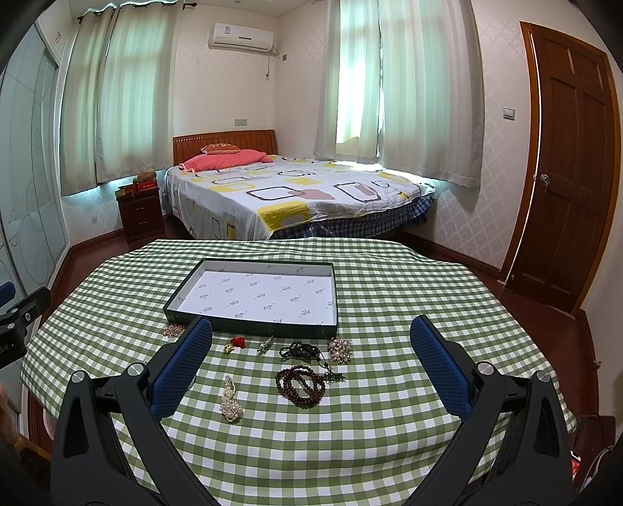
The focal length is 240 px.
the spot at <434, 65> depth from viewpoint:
1205 mm
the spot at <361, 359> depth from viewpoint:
356 mm
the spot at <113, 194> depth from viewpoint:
1867 mm
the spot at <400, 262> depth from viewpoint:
646 mm
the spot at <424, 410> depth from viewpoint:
258 mm
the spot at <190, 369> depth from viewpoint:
83 mm
